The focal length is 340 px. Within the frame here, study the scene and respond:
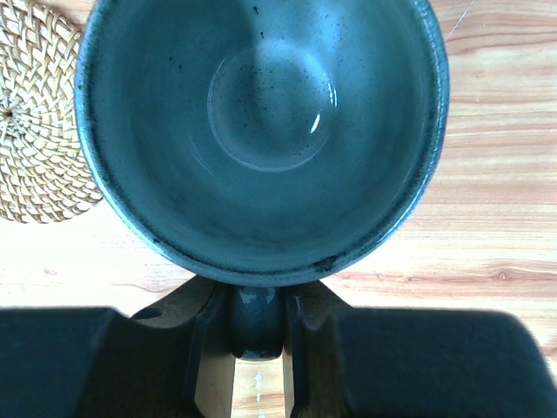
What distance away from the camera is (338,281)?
0.640 ft

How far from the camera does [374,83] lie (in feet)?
0.310

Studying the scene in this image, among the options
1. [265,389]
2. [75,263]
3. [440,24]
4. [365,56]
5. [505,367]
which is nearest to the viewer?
[505,367]

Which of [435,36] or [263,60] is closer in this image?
[435,36]

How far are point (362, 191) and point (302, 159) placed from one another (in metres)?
0.031

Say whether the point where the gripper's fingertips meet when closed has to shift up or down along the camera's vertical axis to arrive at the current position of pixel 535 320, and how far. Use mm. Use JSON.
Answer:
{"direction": "down", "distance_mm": 50}

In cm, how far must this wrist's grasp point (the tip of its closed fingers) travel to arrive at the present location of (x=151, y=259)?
7.6

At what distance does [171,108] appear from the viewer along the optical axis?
100mm

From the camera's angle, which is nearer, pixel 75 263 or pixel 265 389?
pixel 75 263

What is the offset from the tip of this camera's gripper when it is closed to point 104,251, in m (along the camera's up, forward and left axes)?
(-0.005, 0.039, 0.089)

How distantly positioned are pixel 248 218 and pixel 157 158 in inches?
1.21

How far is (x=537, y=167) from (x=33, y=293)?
0.287 meters

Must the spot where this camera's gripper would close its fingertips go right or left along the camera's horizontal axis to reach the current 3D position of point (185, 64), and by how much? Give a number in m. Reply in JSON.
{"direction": "left", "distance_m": 0.020}

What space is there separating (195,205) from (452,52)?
0.139 m

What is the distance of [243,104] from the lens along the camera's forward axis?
117mm

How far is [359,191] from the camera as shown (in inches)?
3.67

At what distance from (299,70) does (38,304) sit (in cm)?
20.1

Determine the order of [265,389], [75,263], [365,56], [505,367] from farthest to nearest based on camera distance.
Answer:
[265,389] > [75,263] > [365,56] > [505,367]

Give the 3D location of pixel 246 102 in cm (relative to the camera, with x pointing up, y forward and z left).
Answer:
(3.6, 11.7, 1.0)

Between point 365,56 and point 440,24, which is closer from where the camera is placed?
point 365,56

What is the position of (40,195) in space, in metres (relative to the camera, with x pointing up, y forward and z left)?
(0.006, 0.172, 0.121)

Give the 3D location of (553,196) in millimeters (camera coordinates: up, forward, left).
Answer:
(6, 178, -148)

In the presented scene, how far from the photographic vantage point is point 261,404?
227 millimetres

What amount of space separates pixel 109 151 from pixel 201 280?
1.68 inches

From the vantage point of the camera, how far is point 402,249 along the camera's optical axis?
7.42 inches

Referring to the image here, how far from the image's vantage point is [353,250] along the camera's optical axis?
82mm

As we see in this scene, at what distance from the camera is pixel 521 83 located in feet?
0.522
